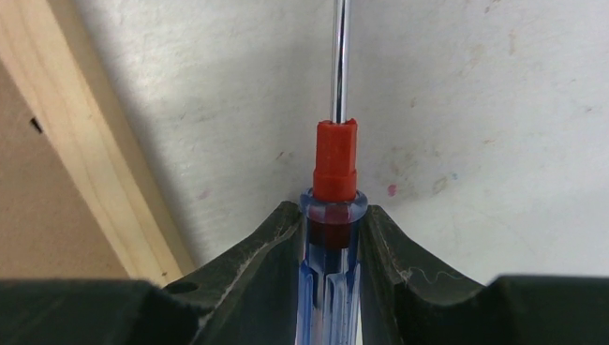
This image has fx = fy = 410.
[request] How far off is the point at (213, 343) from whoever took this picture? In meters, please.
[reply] Approx. 0.052 m.
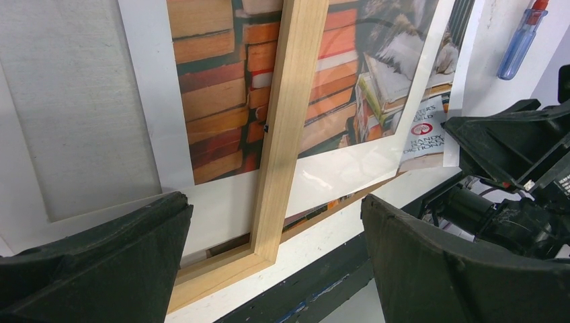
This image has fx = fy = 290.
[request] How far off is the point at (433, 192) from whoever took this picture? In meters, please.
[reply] Approx. 0.439 m.
